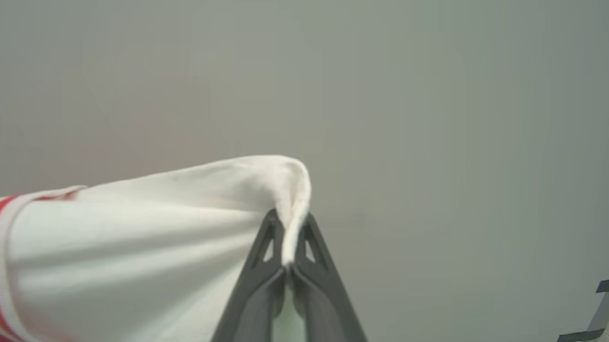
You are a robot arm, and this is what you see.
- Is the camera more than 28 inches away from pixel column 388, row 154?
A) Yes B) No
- B) No
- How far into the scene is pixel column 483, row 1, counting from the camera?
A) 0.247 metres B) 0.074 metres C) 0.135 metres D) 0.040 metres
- A) 0.247 metres
